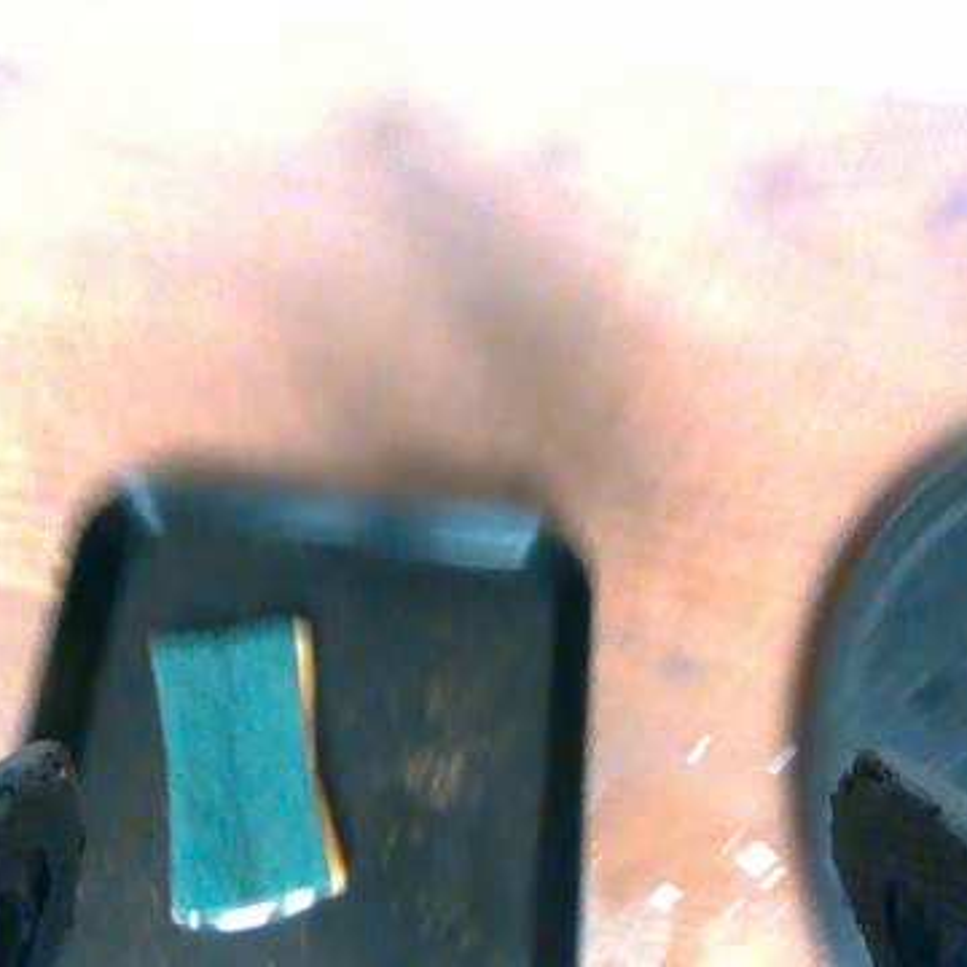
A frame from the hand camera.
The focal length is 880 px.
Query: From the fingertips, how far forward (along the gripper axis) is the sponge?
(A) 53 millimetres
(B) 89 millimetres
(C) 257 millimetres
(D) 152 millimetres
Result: (D)
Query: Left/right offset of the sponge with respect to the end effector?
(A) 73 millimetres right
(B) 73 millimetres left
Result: (B)
